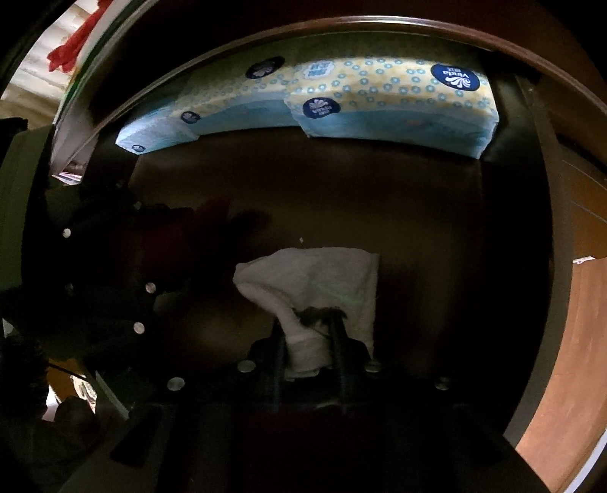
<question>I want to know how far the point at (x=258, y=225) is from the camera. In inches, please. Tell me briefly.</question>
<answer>6 in, roughly.</answer>
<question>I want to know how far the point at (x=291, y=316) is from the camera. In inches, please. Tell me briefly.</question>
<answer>About 4 in.</answer>
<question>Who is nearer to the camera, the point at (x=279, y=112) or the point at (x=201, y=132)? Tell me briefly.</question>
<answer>The point at (x=279, y=112) is the nearer one.</answer>
